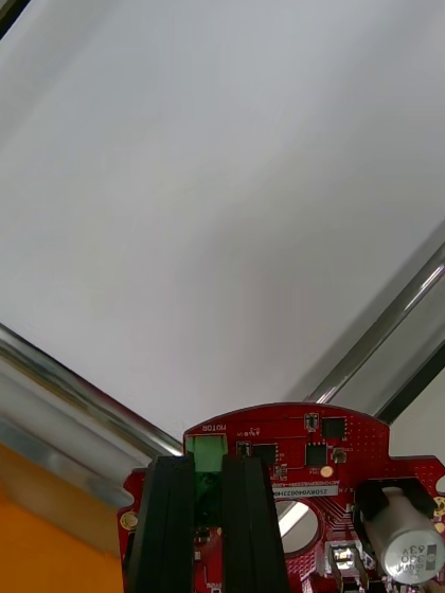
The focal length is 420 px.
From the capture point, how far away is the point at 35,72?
161 millimetres

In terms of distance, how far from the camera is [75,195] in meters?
0.18

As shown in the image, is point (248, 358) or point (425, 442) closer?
point (248, 358)

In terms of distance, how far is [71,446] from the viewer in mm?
202

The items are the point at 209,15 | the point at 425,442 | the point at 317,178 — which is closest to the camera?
the point at 209,15

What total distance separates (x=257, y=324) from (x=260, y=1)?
0.14 meters

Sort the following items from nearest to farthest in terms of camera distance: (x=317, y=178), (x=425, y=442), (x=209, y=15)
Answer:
(x=209, y=15) → (x=317, y=178) → (x=425, y=442)

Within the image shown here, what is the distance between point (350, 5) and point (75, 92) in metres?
0.12

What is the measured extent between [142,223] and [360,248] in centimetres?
10.7

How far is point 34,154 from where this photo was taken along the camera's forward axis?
0.17 meters

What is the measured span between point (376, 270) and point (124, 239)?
4.95 inches

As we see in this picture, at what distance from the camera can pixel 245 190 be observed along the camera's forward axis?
18.9 centimetres

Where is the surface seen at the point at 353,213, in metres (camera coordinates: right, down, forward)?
(0.064, -0.040, 0.201)

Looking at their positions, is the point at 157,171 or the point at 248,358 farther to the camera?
the point at 248,358

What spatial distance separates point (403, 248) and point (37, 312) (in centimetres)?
18.0

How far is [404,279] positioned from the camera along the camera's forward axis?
0.22 meters

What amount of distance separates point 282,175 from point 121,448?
153 mm

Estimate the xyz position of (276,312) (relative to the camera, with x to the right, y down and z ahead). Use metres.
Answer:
(0.026, 0.008, 0.208)

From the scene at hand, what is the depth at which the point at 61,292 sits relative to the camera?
18.7cm

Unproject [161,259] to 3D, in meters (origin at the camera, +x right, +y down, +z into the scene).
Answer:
(-0.028, -0.017, 0.191)

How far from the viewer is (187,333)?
20.2cm

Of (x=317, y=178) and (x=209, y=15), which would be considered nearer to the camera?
(x=209, y=15)

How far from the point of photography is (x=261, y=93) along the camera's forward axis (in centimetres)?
17.9
